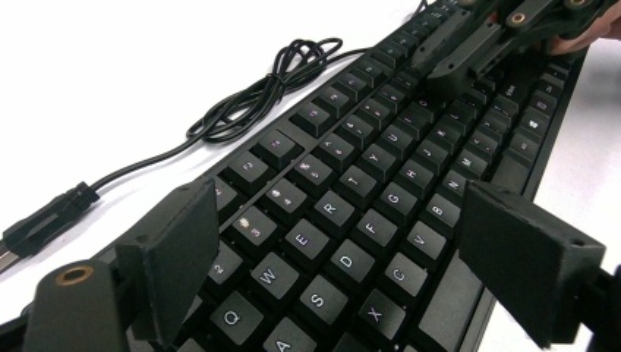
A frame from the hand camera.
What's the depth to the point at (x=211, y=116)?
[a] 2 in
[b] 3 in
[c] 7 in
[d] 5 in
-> c
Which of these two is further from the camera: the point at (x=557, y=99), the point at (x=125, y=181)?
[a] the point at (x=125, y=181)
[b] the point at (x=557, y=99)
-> b
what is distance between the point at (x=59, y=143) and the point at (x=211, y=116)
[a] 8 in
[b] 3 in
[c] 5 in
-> b
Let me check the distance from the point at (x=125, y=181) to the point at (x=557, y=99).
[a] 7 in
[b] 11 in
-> b
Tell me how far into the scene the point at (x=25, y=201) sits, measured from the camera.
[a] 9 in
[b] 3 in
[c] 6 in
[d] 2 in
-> c
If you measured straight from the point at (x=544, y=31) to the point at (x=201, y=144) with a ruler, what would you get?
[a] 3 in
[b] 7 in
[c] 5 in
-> b
